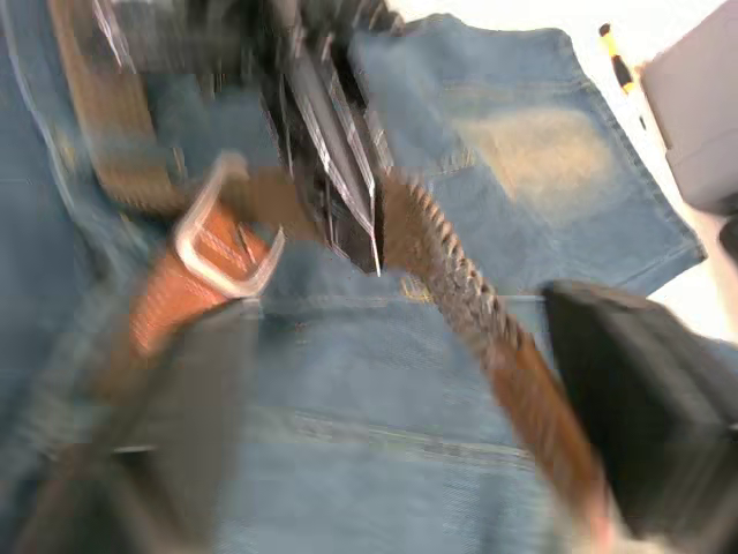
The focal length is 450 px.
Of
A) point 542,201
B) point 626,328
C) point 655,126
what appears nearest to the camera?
point 626,328

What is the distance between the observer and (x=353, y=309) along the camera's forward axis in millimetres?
250

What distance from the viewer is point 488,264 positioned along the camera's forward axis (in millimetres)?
303

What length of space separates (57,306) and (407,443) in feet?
0.564

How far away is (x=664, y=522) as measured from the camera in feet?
0.213

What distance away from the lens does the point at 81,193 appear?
0.202 m

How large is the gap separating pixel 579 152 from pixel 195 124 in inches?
13.05

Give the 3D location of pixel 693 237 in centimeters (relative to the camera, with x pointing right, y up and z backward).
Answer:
(30.7, 3.5, -42.9)

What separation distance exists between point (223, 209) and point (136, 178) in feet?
0.217

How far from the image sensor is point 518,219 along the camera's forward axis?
0.334 metres

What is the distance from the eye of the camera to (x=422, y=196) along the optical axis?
0.457 ft

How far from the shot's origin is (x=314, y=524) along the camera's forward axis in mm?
204

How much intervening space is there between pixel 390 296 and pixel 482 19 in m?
0.330

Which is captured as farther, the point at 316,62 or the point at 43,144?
the point at 43,144

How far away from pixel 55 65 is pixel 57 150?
2.00 inches

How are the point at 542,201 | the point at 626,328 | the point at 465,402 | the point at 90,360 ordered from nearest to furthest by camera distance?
1. the point at 626,328
2. the point at 90,360
3. the point at 465,402
4. the point at 542,201

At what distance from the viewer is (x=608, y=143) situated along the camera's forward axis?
440 mm

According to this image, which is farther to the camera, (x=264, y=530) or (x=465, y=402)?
(x=465, y=402)

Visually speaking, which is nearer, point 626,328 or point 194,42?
point 626,328

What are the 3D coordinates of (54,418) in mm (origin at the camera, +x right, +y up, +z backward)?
(-114, -52, -163)

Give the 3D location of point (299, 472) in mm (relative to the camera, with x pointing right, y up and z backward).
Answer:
(-33, -92, -209)

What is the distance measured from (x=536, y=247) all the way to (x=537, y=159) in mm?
93

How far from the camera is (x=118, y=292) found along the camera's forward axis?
189 mm
